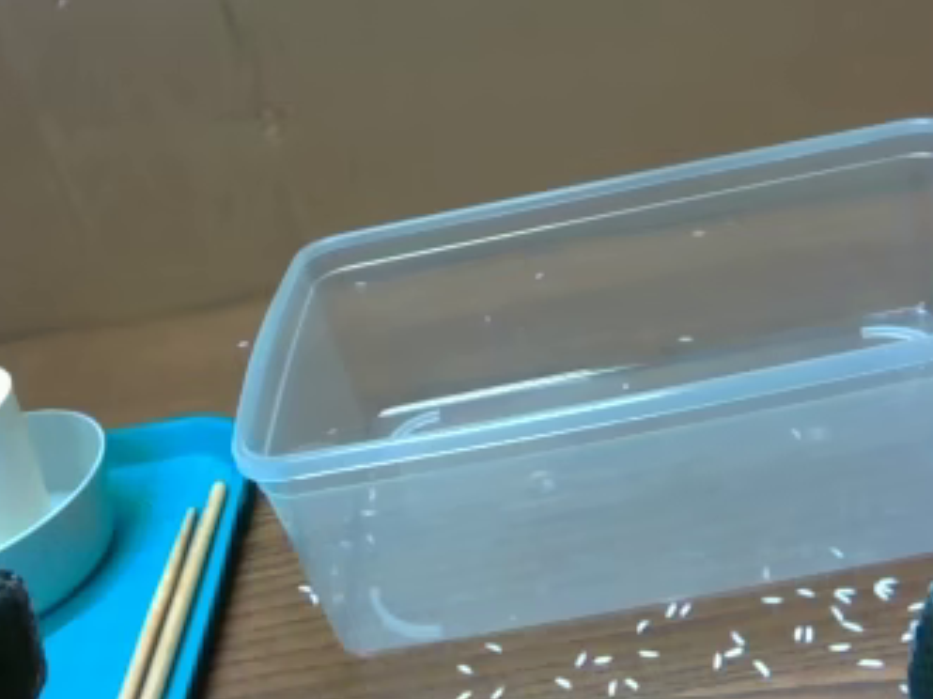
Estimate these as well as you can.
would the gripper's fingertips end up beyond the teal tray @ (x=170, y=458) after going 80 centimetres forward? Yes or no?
yes
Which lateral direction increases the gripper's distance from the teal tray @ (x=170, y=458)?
right
